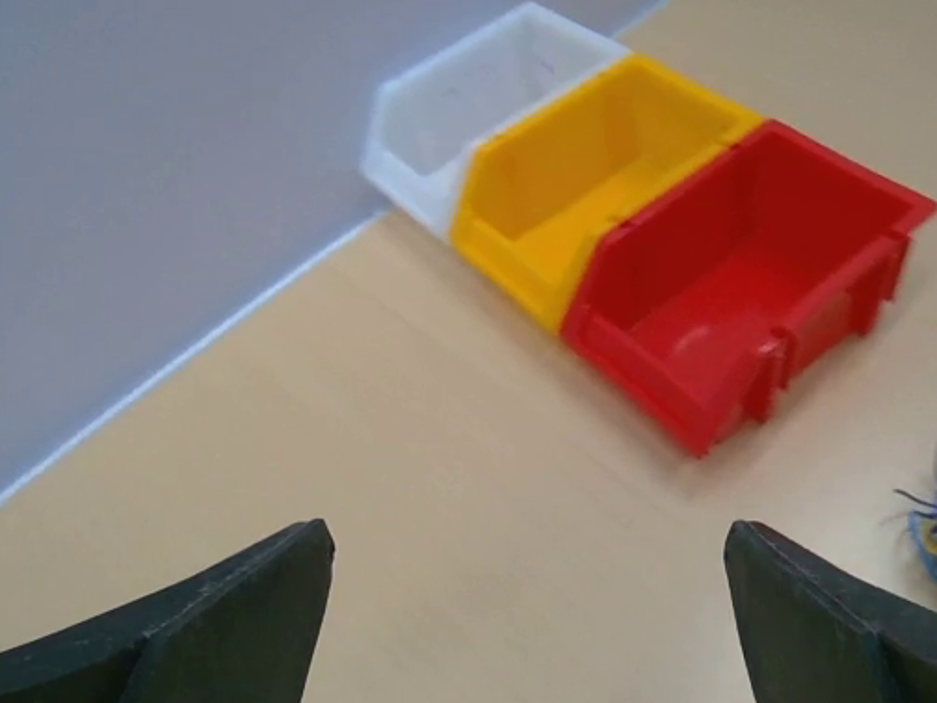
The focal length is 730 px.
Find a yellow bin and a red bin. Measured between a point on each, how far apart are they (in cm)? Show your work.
Yellow bin: pixel (601, 151), depth ≈ 52.0 cm
Red bin: pixel (722, 291), depth ≈ 47.0 cm
Gap in the image plane ≈ 13.4 cm
Depth gap = 52.0 − 47.0 = 5.0 cm
Straight-line distance = √(gap in the image plane² + depth gap²) = √(13.4² + 5.0²) = 14.3 cm
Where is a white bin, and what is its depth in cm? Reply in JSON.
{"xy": [532, 54], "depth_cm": 56.4}
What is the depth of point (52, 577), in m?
0.442
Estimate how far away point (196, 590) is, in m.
0.104
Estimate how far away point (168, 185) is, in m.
0.453
